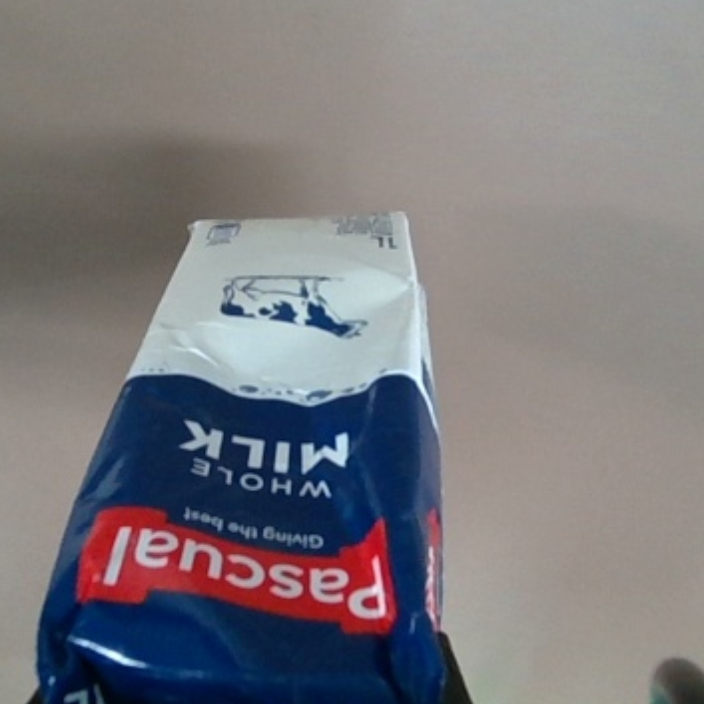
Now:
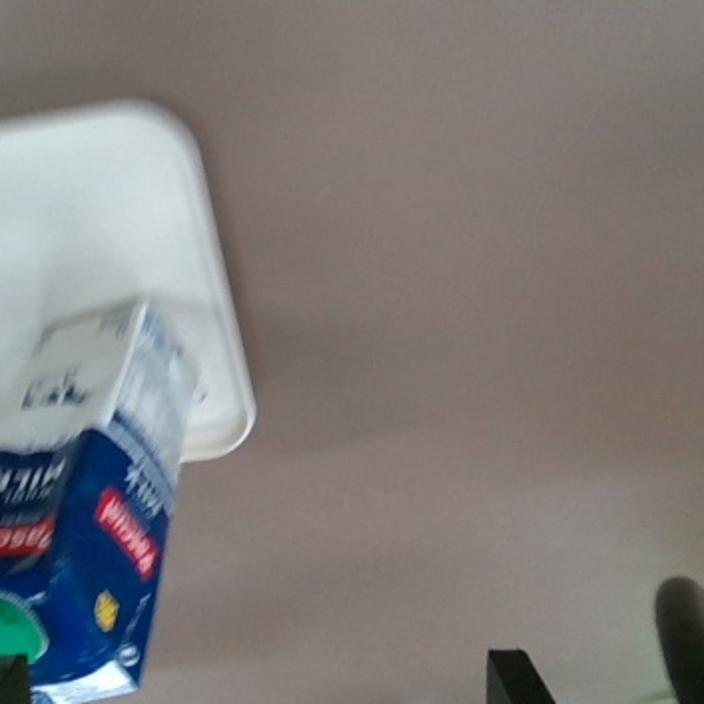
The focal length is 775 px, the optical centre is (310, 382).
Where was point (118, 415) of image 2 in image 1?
out of view
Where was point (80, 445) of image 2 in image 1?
out of view
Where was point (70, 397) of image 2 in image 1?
out of view
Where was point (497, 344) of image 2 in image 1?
[110, 283]
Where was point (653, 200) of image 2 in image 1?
[264, 199]
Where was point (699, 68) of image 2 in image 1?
[317, 94]
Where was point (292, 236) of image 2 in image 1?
out of view
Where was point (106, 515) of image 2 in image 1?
out of view
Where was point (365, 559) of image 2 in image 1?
out of view
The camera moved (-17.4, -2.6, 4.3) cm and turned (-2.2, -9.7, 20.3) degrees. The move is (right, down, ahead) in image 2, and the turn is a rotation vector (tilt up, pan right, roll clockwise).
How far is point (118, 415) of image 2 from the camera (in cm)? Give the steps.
Match in image 1: out of view, so can't triangulate
Estimated depth ≈ 36.6 cm
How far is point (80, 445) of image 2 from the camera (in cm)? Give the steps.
Match in image 1: out of view, so can't triangulate
Estimated depth ≈ 34.2 cm
